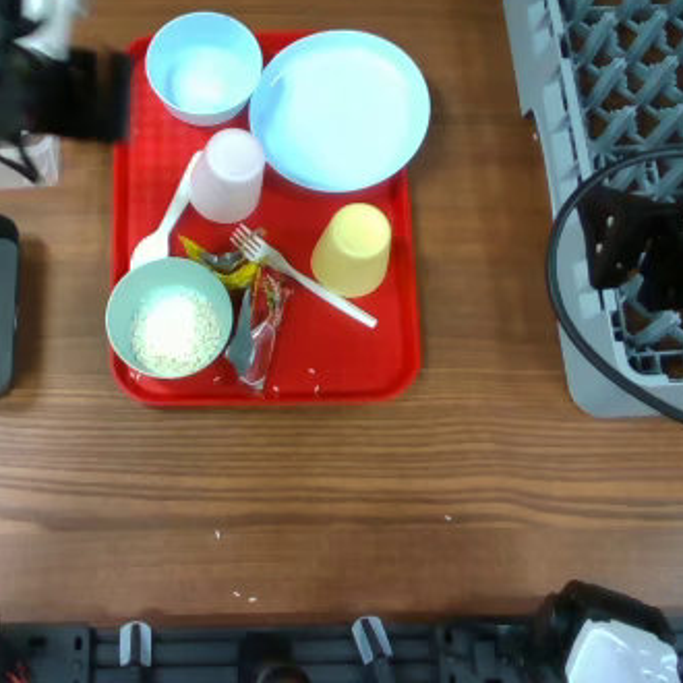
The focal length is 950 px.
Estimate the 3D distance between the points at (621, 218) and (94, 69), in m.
0.376
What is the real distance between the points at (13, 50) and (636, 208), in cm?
41.6
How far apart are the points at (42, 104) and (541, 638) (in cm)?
54.1
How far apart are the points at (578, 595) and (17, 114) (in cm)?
52.9
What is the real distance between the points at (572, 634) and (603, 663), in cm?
5.4
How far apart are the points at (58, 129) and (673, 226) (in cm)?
42.5
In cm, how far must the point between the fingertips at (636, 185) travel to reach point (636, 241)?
10.0
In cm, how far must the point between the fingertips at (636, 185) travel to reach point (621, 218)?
10.2
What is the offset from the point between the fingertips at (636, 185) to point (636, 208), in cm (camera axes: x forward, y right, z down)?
-9.2, -4.0, 2.6
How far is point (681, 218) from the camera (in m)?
0.578
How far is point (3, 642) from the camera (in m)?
0.723
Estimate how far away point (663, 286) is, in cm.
59.8
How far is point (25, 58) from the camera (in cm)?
64.0
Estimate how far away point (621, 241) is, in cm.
59.4
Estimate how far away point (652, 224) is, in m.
0.590
